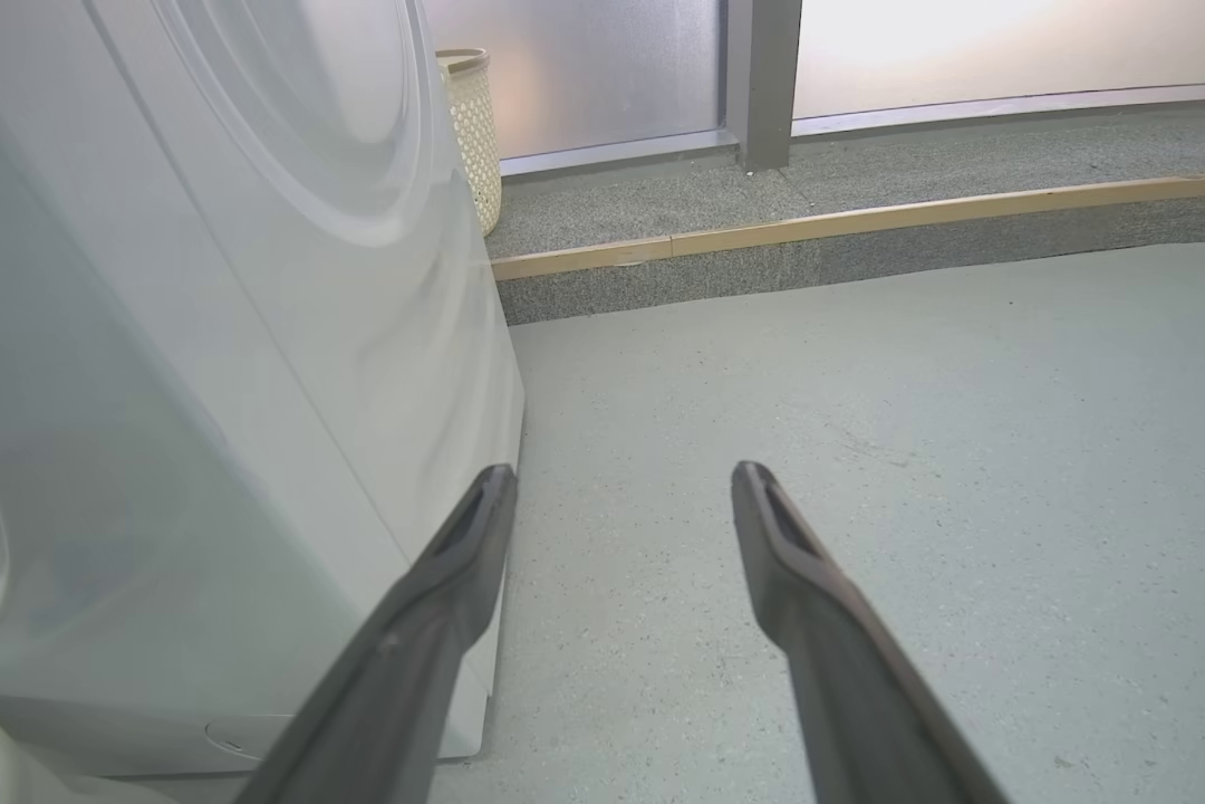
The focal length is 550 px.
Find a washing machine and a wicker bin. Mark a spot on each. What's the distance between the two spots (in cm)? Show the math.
Washing machine: at (217, 383), depth ≈ 19.3 cm
Wicker bin: at (460, 63), depth ≈ 71.8 cm
Offset across the image ≈ 44.2 cm
Depth offset = 71.8 - 19.3 = 52.5 cm
Distance = √(offset across the image² + depth offset²) = √(44.2² + 52.5²) = 68.6 cm
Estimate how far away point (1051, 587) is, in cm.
48.2
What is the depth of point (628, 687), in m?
0.459
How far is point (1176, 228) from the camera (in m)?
0.901
